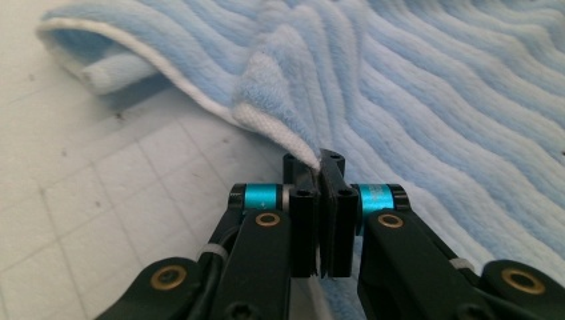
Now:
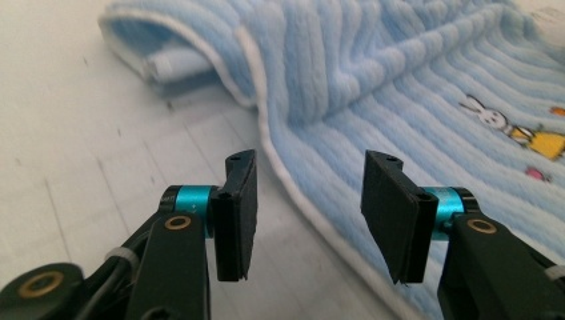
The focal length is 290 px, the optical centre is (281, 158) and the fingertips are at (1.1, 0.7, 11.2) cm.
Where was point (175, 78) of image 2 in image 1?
[114, 86]
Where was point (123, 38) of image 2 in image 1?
[70, 48]
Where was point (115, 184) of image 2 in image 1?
[57, 213]
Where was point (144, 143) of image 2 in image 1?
[91, 163]
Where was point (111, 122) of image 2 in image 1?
[56, 142]
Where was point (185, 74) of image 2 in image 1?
[126, 80]
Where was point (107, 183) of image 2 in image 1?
[48, 212]
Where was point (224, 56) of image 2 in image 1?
[170, 57]
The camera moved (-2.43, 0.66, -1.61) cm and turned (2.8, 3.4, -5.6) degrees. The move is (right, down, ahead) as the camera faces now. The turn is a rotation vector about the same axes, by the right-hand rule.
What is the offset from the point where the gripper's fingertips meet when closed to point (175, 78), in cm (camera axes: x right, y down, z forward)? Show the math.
Same point in image 1: (114, 86)
Lens distortion: small
With the camera's turn undone = (114, 86) rotated by (-2.8, -3.4, 5.6) degrees = (100, 81)
Parallax in x = 100 − 175 = -75 px
Pixels from centre = 100 − 281 = -181 px
Depth = (focal length × move right − pixels from centre × move ahead) / parallax = (290 × (-2.43) − (-181) × (-1.61)) / (-75) = (-704.7 − 291.41) / (-75) = -996.11 / (-75) = 13.3 cm
Right of the camera = (x − centre x) × depth / focal length = (175 − 281) × 13.3 / 290 = -4.9 cm
Down from the camera = (y − centre y) × depth / focal length = (78 − 158) × 13.3 / 290 = -3.7 cm
Offset = (right, down, depth) − fingertips = (-4.9, -3.7, 13.3) − (1.1, 0.7, 11.2) = (-6.0, -4.4, 2.1) cm
Between the fingers? no
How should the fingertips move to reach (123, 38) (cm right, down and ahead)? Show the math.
Same point in image 1: (70, 48)
Lens distortion: small
With the camera's turn undone = (70, 48) rotated by (-2.8, -3.4, 5.6) degrees = (59, 38)
Parallax in x = 59 − 123 = -64 px
Pixels from centre = 59 − 281 = -222 px
Depth = (focal length × move right − pixels from centre × move ahead) / parallax = (290 × (-2.43) − (-222) × (-1.61)) / (-64) = (-704.7 − 357.42) / (-64) = -1062.12 / (-64) = 16.6 cm
Right of the camera ≈ -9.2 cm
Down from the camera ≈ -7.0 cm
Offset = (right, down, depth) − fingertips = (-9.2, -7.0, 16.6) − (1.1, 0.7, 11.2) = (-10.3, -7.7, 5.4) cm
Between the fingers? no
